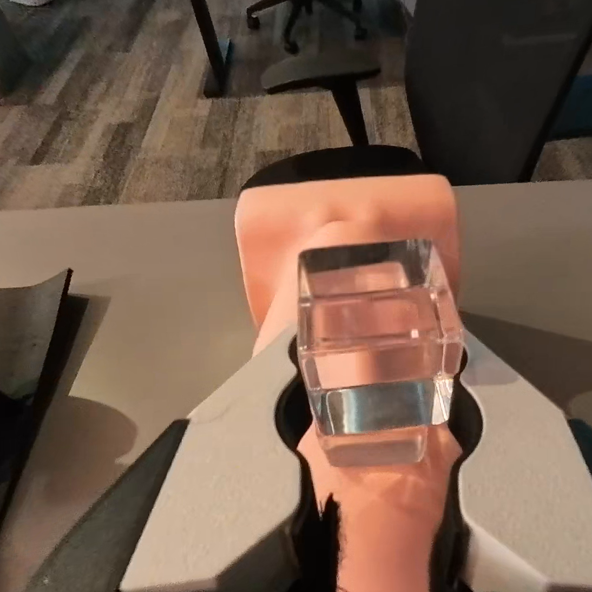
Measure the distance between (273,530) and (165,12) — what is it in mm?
3570

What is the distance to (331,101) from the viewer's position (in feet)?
7.314

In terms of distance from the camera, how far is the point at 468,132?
753 millimetres

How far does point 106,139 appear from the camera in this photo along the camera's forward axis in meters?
2.249

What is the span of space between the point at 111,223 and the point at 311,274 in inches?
22.51

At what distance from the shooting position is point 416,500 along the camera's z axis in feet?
0.515

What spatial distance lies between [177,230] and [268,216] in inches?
10.83

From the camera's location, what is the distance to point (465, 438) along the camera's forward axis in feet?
0.310

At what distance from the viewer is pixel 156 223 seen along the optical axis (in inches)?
24.51

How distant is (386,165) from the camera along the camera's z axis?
1.042 meters

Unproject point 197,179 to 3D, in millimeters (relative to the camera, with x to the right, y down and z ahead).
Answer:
(-357, -432, 1952)

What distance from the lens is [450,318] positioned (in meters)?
0.100

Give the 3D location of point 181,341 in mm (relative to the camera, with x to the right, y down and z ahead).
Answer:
(-114, 53, 486)

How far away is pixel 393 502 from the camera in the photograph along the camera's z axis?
0.516 ft

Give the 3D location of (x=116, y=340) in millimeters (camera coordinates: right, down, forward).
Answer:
(-180, 52, 501)
